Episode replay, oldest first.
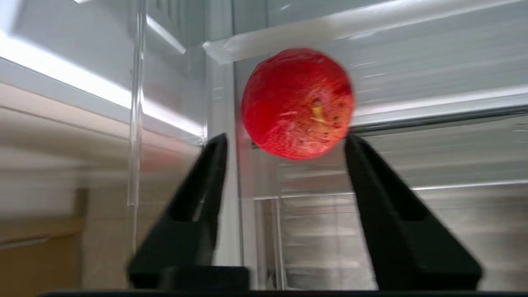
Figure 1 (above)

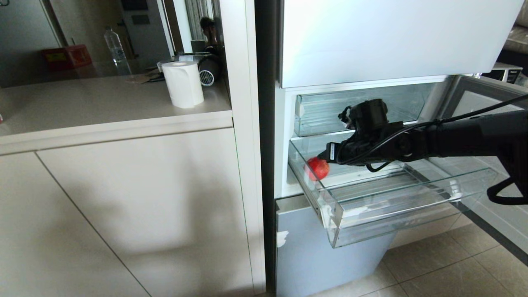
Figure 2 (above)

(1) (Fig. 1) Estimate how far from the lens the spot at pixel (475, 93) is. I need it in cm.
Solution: 24
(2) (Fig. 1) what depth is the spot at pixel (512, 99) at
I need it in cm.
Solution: 23
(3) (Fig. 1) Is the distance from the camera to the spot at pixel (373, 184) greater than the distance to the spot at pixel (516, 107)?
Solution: No.
